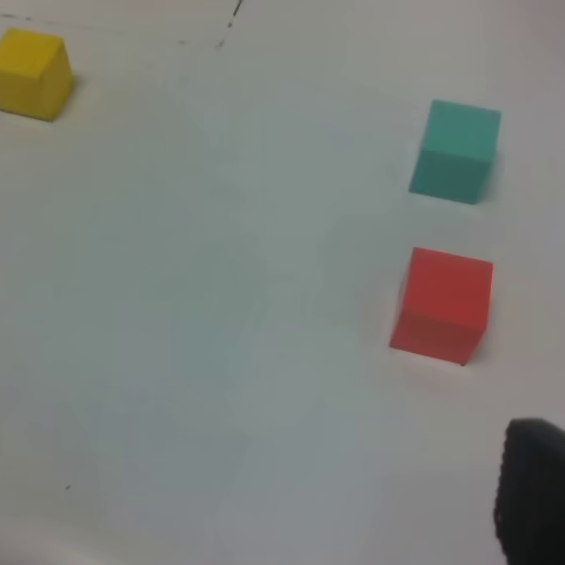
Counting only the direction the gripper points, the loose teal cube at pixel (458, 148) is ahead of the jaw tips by 30.5 cm.
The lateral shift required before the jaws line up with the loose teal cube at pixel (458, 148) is 14.2 cm to the right.
